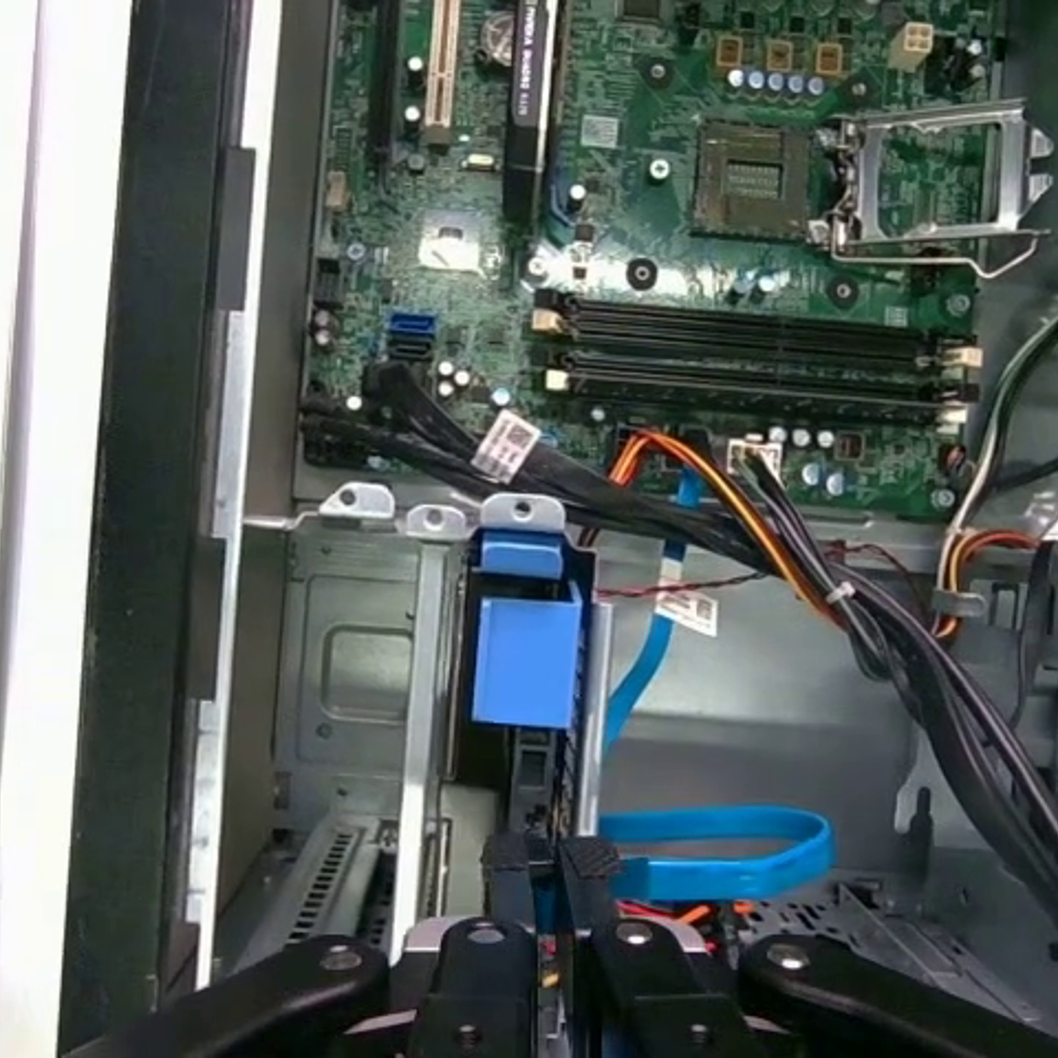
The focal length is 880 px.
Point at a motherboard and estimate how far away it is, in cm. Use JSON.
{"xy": [589, 197], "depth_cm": 32.5}
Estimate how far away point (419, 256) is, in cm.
32.4
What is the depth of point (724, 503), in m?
0.279
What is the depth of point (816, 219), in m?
0.325
